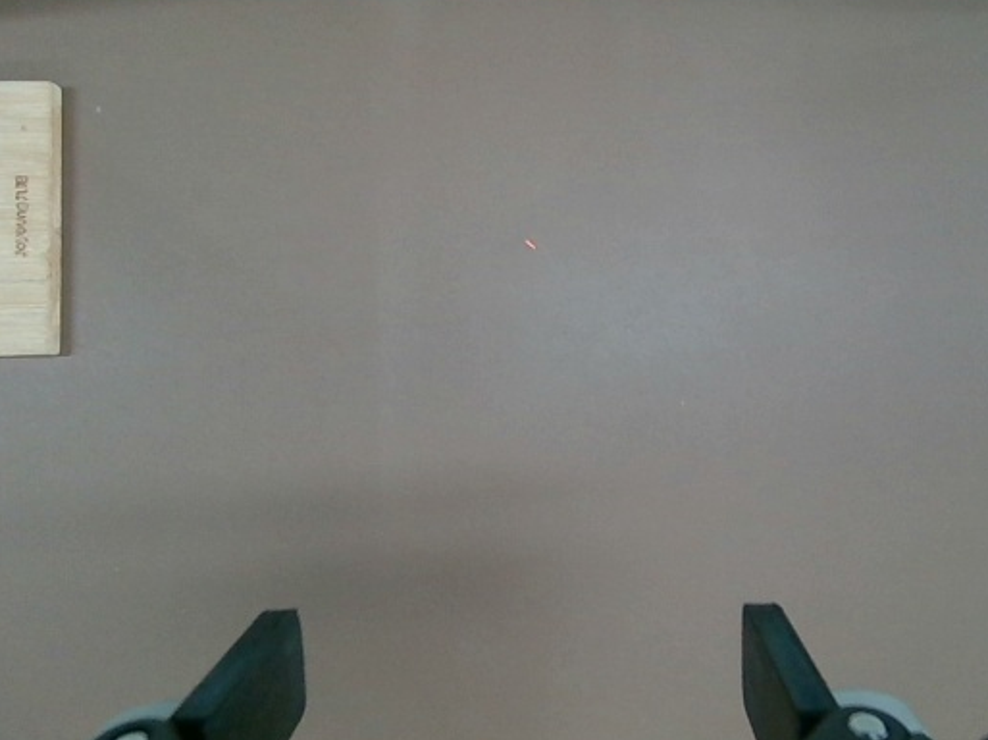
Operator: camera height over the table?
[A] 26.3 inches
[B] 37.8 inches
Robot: [A] 26.3 inches
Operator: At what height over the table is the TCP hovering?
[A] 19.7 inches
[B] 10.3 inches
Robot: [A] 19.7 inches
